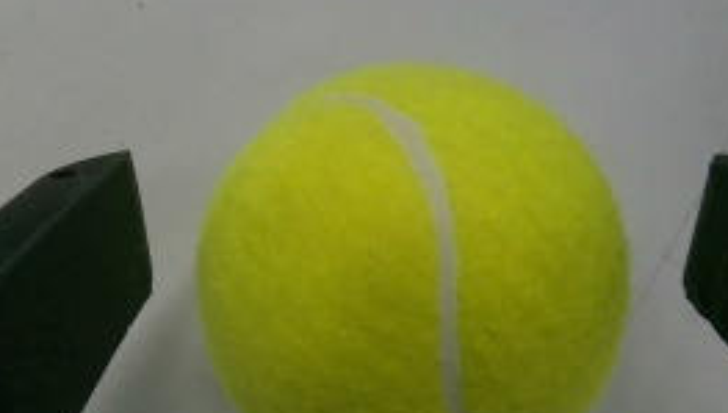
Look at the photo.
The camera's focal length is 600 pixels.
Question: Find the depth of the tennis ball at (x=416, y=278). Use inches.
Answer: 2.6 in

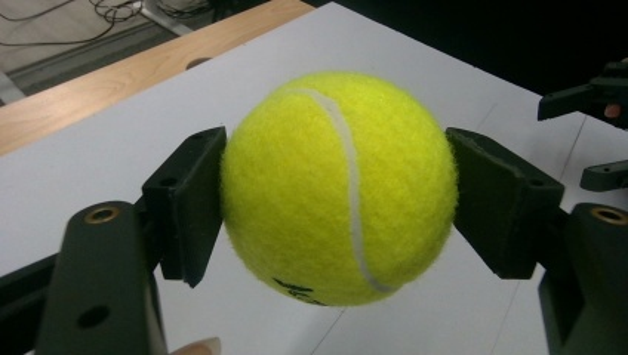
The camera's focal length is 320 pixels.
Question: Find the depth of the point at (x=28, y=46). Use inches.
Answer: 60.6 in

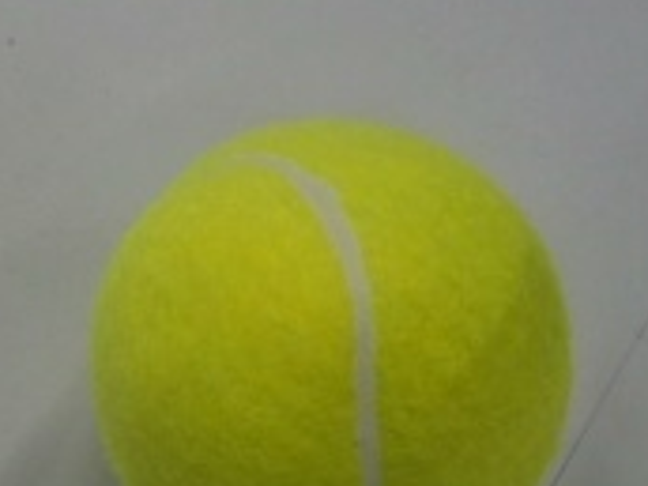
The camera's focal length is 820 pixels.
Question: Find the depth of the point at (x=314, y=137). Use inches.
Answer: 4.0 in

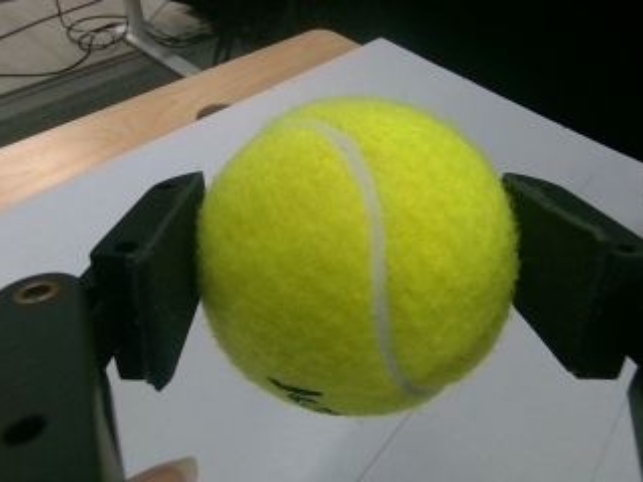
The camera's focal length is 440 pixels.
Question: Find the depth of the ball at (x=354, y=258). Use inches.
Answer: 2.9 in

